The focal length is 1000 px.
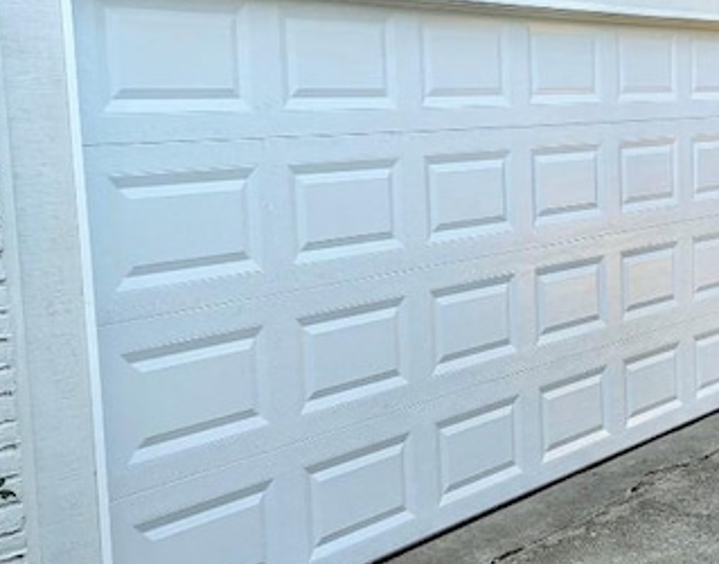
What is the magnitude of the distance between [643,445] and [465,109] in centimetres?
214

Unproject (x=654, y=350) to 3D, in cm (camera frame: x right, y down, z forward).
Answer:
(155, 36, 520)

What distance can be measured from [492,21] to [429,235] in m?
0.97

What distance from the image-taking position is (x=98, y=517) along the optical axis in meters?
2.96

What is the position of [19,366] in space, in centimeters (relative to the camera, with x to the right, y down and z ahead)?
(-90, 22, 274)

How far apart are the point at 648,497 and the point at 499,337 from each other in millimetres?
995

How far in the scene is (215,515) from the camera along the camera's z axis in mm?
3434

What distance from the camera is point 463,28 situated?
4.04 m

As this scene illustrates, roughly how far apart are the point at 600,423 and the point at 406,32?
2.22 metres

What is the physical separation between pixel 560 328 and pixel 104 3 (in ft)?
8.46

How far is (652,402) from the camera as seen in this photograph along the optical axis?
521 centimetres

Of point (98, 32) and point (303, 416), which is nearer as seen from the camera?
point (98, 32)

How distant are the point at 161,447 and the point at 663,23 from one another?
3305 millimetres

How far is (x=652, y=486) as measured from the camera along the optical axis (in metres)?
4.59

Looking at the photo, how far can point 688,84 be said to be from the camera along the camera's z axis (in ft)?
17.1

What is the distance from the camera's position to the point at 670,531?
407cm

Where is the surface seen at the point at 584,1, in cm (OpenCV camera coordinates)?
(102, -127, 443)

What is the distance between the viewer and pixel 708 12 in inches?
201

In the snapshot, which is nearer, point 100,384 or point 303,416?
point 100,384

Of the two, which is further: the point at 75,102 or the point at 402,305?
the point at 402,305

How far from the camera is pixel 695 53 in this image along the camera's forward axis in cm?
523
